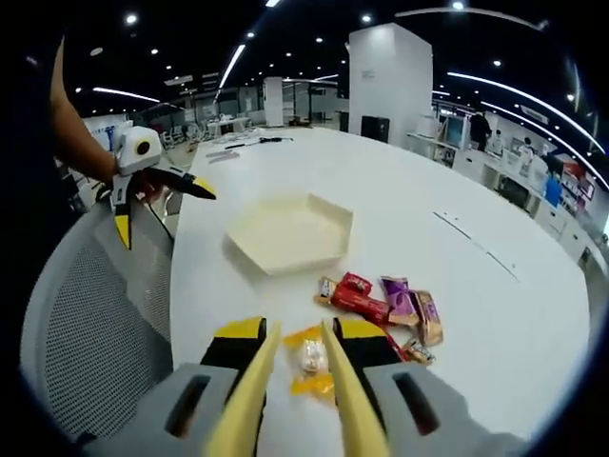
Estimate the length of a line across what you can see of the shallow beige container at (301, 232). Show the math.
True size ≈ 20.2 cm
Opposite edges: (236, 243), (351, 223)
Size in the image = √((351 − 236)² + (243 − 223)²) = 117 px
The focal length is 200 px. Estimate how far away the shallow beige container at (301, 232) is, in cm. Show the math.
Distance = focal length × true size ÷ size in the image = 200 × 20.2 ÷ 117 = 34.5 cm
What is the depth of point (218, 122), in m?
4.65
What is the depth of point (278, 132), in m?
1.51
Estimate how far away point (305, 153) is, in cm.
85.3
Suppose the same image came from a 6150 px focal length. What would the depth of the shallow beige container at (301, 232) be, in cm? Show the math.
Distance = focal length × true size ÷ size in the image = 6150 × 20.2 ÷ 117 = 1061.8 cm
